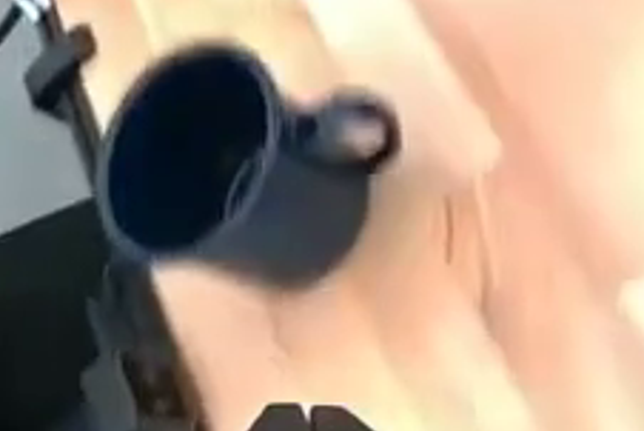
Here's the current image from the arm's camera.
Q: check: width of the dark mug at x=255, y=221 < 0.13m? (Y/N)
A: Y.
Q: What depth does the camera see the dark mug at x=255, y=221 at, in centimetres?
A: About 37.5cm from the camera.
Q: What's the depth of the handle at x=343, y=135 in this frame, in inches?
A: Looks like 15.5in.
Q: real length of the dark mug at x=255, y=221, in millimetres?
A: It comes to about 124mm.
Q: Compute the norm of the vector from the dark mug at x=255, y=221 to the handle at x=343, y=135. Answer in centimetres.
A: Around 5.6cm, point to point.
